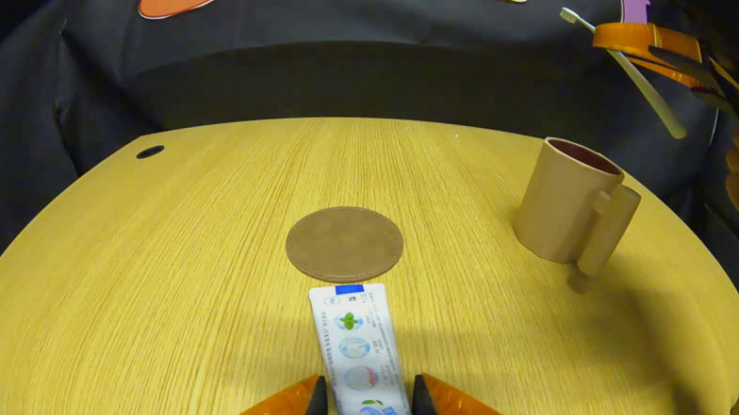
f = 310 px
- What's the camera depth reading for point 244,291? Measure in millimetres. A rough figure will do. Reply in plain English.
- The distance between the lens and point 244,291 is 180 mm.
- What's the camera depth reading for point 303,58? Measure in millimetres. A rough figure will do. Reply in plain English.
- The distance between the lens and point 303,58 is 457 mm.
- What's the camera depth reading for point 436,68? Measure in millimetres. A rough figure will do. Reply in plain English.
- The distance between the lens and point 436,68 is 474 mm.
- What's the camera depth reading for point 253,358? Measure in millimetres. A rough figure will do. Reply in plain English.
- The distance between the lens and point 253,358 is 137 mm.
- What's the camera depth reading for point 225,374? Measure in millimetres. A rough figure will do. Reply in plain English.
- The distance between the lens and point 225,374 is 125 mm.
